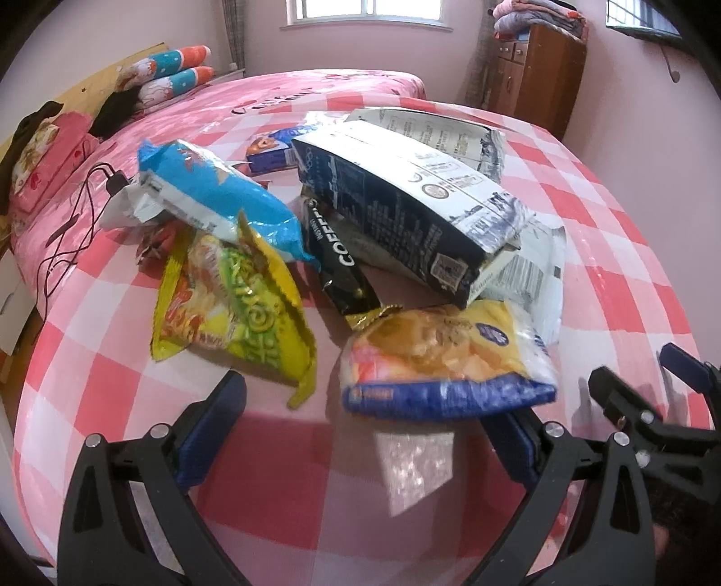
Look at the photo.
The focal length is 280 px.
The distance between the lens and the spot at pixel x=563, y=307 is 5 inches.
For the spot at pixel x=211, y=410 versus the spot at pixel x=551, y=185, the deeper object is the spot at pixel x=551, y=185.
Relative to the camera, the spot at pixel x=422, y=124 sits at a depth of 7 inches.
The spot at pixel x=426, y=293 and the spot at pixel x=517, y=487 differ in depth, and the closer of them is the spot at pixel x=517, y=487.
The camera is separated from the spot at pixel x=368, y=252 by 6 inches.
